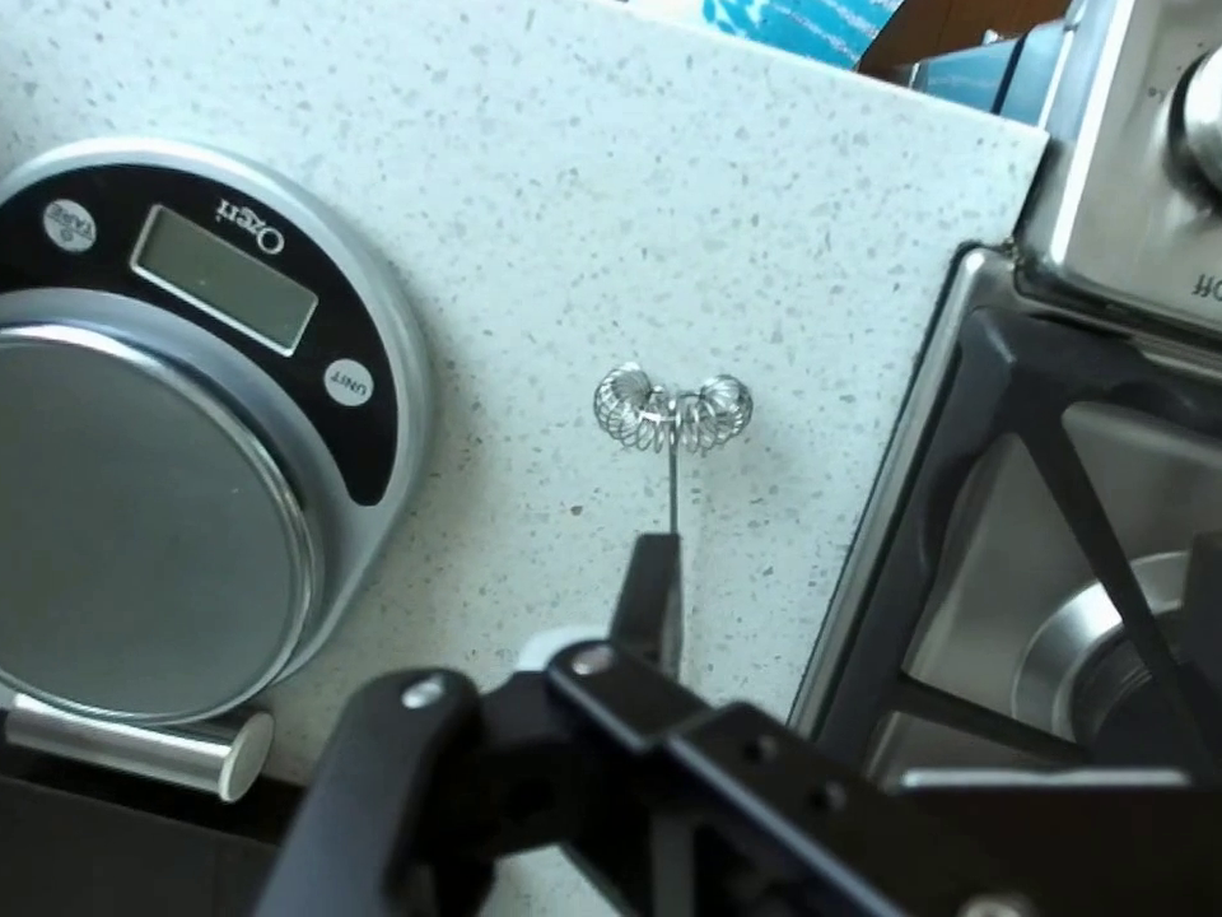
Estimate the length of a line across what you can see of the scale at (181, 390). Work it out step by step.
Real size ≈ 19.1 cm
Opposite edges: (180, 144), (180, 722)
Apparent size = 722 − 144 = 578 px
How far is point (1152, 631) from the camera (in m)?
0.295
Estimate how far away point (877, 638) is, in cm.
30.4
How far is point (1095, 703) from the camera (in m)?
0.332
